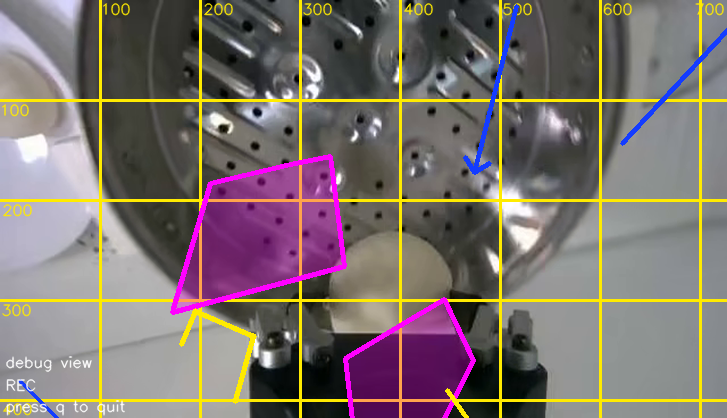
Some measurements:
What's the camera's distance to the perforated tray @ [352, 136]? About 26.2 cm from the camera.
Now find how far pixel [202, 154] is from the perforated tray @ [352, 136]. Estimated: 10.3 cm.
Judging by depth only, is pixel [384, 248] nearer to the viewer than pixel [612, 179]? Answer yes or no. Yes
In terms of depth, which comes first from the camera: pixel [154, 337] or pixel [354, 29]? That's pixel [354, 29].
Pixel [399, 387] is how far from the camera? The camera is 13.0 cm from pixel [399, 387].
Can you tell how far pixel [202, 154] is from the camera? That's 25.3 cm.
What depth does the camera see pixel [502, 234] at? About 26.9 cm from the camera.
